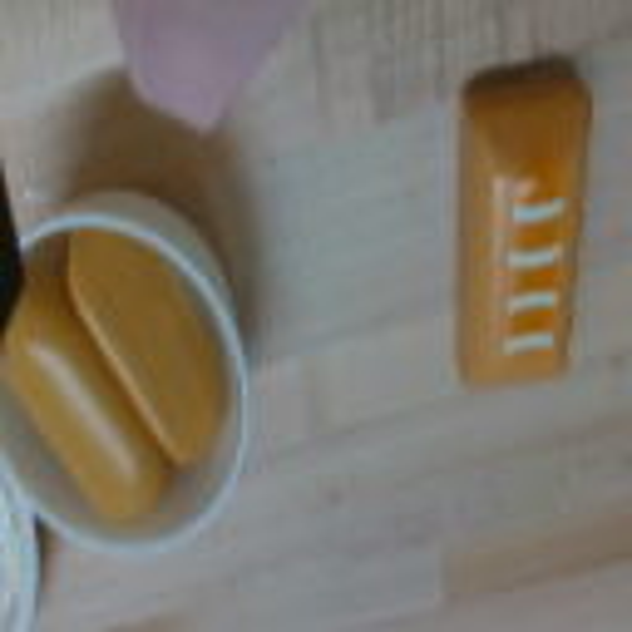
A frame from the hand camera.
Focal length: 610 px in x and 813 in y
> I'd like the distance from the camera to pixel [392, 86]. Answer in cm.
23.3 cm
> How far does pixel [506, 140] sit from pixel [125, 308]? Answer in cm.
14.6 cm
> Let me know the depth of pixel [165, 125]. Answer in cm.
23.5 cm
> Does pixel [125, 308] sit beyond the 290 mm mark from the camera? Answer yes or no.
no
